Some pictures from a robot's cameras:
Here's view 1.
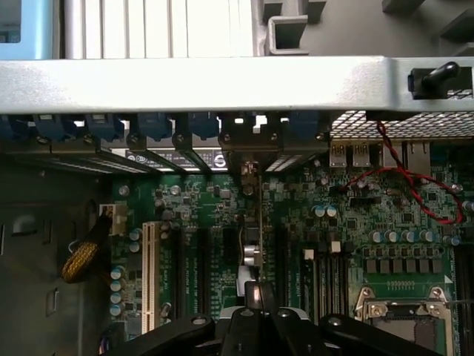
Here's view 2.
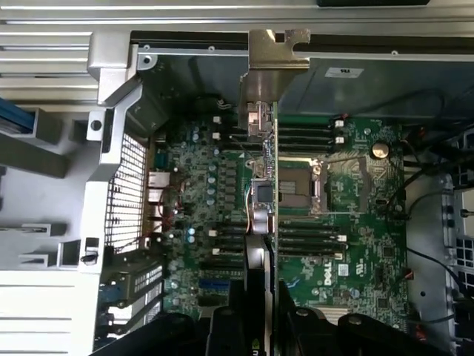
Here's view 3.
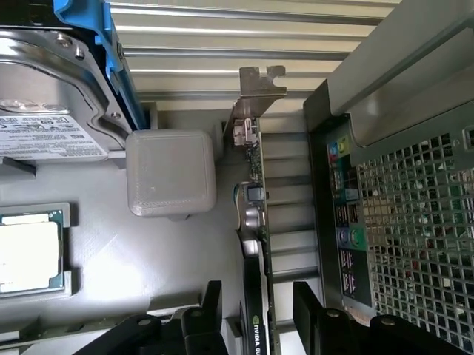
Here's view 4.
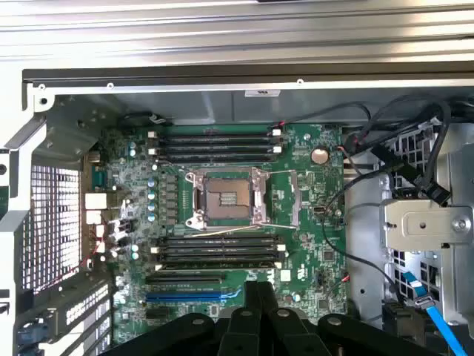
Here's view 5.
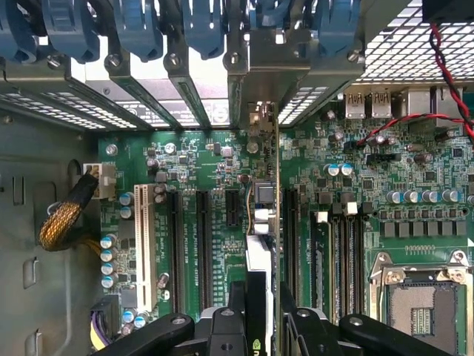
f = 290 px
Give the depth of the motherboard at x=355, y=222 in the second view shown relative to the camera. 35 cm
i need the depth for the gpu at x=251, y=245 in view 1 18 cm
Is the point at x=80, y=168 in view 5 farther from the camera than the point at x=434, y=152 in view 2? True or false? False
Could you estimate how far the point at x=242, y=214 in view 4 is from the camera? 35 cm
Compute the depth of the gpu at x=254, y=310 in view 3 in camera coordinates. 15 cm
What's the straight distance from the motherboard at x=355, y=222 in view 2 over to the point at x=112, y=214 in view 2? 27 cm
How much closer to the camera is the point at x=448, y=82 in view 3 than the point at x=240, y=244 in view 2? 22 cm
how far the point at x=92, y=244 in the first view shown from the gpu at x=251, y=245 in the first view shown 9 cm
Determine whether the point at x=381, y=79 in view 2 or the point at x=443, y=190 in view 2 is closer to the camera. The point at x=381, y=79 in view 2
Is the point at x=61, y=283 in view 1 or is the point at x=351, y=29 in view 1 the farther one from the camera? The point at x=351, y=29 in view 1
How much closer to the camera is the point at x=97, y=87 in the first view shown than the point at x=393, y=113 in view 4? 22 cm
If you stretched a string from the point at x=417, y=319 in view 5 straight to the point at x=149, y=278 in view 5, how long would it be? 19 cm
